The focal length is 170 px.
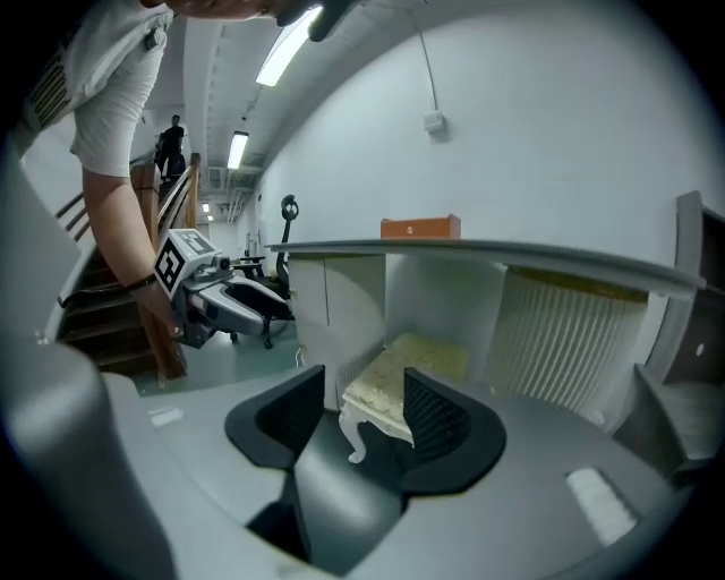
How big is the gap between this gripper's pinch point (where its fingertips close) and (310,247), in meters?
0.379

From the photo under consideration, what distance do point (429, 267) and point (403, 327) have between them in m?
0.373

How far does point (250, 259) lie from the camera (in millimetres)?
1502

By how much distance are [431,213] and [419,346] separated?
0.577 m

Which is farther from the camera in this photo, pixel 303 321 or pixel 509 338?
pixel 303 321

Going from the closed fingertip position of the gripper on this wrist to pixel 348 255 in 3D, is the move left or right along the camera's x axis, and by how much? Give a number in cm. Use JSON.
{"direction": "left", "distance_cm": 4.3}

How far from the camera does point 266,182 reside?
8.502 ft

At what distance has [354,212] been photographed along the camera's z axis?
43.04 inches

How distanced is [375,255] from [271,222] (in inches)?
105.90

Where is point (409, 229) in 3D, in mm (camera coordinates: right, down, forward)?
(141, -176, 514)

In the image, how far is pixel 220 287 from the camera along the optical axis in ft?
0.675

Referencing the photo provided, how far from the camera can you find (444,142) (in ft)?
1.952

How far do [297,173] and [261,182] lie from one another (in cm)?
206.4

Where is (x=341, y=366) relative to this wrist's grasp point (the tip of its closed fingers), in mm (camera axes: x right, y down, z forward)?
(-81, 258, 512)

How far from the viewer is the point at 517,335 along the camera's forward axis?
22.6 centimetres

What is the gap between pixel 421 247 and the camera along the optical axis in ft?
0.812

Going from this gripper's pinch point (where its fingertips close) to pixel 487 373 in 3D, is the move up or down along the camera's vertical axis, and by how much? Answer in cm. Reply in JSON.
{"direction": "down", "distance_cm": 13.9}

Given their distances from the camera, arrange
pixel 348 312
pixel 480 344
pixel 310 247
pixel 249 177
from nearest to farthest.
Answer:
1. pixel 310 247
2. pixel 348 312
3. pixel 480 344
4. pixel 249 177

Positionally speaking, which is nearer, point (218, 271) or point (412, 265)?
point (218, 271)

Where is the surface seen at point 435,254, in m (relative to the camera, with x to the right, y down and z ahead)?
(0.106, -0.046, 0.243)

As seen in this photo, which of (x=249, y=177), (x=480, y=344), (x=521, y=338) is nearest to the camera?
(x=521, y=338)

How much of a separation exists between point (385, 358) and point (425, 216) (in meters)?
0.639

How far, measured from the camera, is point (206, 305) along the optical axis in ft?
0.560

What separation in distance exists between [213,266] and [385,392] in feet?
1.411

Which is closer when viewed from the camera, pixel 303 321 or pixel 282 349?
pixel 303 321

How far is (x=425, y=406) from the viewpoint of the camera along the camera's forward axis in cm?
7.4

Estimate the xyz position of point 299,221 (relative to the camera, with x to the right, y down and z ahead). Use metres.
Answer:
(-0.702, -0.692, 1.727)
